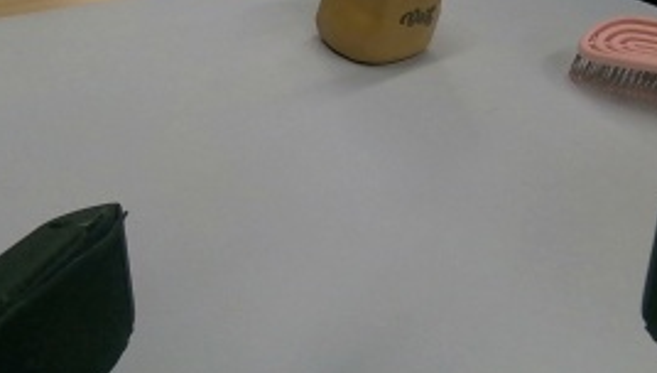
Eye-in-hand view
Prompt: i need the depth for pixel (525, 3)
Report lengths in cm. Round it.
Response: About 50 cm.

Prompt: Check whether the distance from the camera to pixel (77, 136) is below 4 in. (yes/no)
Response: No.

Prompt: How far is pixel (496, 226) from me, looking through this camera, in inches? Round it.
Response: About 10 in.

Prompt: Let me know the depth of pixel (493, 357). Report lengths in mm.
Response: About 188 mm.

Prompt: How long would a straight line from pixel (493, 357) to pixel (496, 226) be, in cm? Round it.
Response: About 7 cm.

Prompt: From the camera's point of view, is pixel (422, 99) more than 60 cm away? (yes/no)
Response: No.

